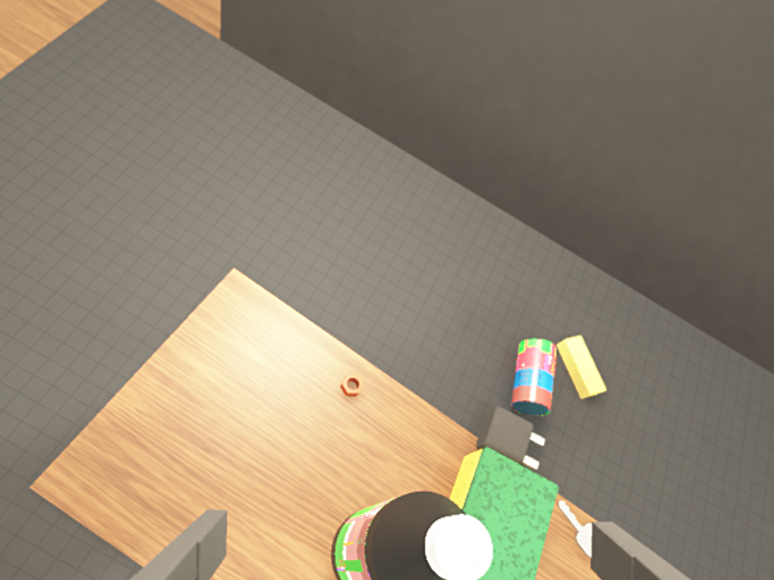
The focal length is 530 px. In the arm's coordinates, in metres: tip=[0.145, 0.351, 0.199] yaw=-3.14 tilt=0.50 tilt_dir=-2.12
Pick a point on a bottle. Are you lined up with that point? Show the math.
Bottle: pixel (411, 552)
Going straight down, the gripper lands at: (292, 554)
Error right in the picture ≈ 0.043 m
Error up in the picture ≈ 0.001 m
Picture right, in the arm's axes = (cos(yaw), sin(yaw)) = (cos(-3.14), sin(-3.14)) = (-1.000, -0.002)
Picture up, in the arm's axes = (-sin(yaw), cos(yaw)) = (0.002, -1.000)
Move = error right × picture right + error up × picture up = 0.043 × (-1.000, -0.002) + 0.001 × (0.002, -1.000) = (-0.043, -0.001) m
Target = tip + move = (0.145, 0.351) + (-0.043, -0.001) = (0.102, 0.350) m
Length of the move = √((-0.043)² + (-0.001)²) = 0.043 m
Lined up (within 0.02 m)? 0.043 ≥ 0.02, so no
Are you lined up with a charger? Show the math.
Charger: pixel (509, 436)
Going straight down, the gripper lands at: (292, 554)
Error right in the picture ≈ 0.169 m
Error up in the picture ≈ 0.098 m
Picture right, in the arm's axes = (cos(yaw), sin(yaw)) = (cos(-3.14), sin(-3.14)) = (-1.000, -0.002)
Picture up, in the arm's axes = (-sin(yaw), cos(yaw)) = (0.002, -1.000)
Move = error right × picture right + error up × picture up = 0.169 × (-1.000, -0.002) + 0.098 × (0.002, -1.000) = (-0.169, -0.098) m
Target = tip + move = (0.145, 0.351) + (-0.169, -0.098) = (-0.024, 0.253) m
Length of the move = √((-0.169)² + (-0.098)²) = 0.195 m
Lined up (within 0.02 m)? 0.195 ≥ 0.02, so no
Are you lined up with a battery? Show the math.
Battery: pixel (534, 378)
Going straight down, the gripper lands at: (292, 554)
Error right in the picture ≈ 0.193 m
Error up in the picture ≈ 0.149 m
Picture right, in the arm's axes = (cos(yaw), sin(yaw)) = (cos(-3.14), sin(-3.14)) = (-1.000, -0.002)
Picture up, in the arm's axes = (-sin(yaw), cos(yaw)) = (0.002, -1.000)
Move = error right × picture right + error up × picture up = 0.193 × (-1.000, -0.002) + 0.149 × (0.002, -1.000) = (-0.193, -0.149) m
Target = tip + move = (0.145, 0.351) + (-0.193, -0.149) = (-0.048, 0.202) m
Length of the move = √((-0.193)² + (-0.149)²) = 0.244 m
Lined up (within 0.02 m)? 0.244 ≥ 0.02, so no
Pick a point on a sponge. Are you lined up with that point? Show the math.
Sponge: pixel (509, 525)
Going straight down, the gripper lands at: (292, 554)
Error right in the picture ≈ 0.154 m
Error up in the picture ≈ 0.026 m
Picture right, in the arm's axes = (cos(yaw), sin(yaw)) = (cos(-3.14), sin(-3.14)) = (-1.000, -0.002)
Picture up, in the arm's axes = (-sin(yaw), cos(yaw)) = (0.002, -1.000)
Move = error right × picture right + error up × picture up = 0.154 × (-1.000, -0.002) + 0.026 × (0.002, -1.000) = (-0.154, -0.026) m
Target = tip + move = (0.145, 0.351) + (-0.154, -0.026) = (-0.009, 0.325) m
Length of the move = √((-0.154)² + (-0.026)²) = 0.156 m
Lined up (within 0.02 m)? 0.156 ≥ 0.02, so no
